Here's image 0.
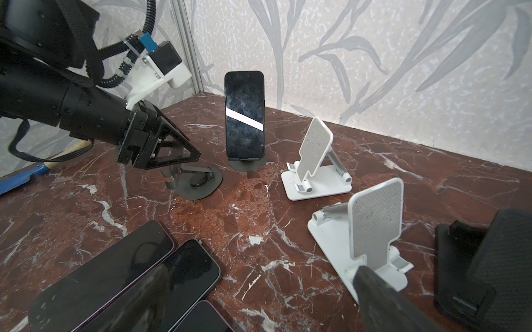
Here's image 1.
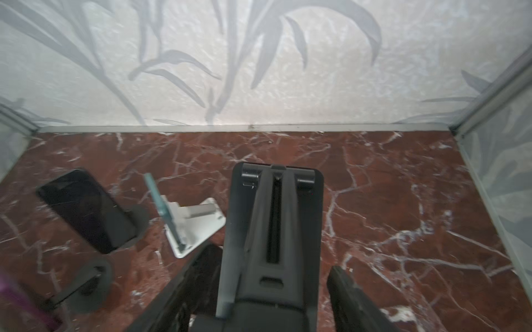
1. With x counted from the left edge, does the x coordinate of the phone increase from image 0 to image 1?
no
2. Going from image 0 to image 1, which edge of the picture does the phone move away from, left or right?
right
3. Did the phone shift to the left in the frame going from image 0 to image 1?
yes
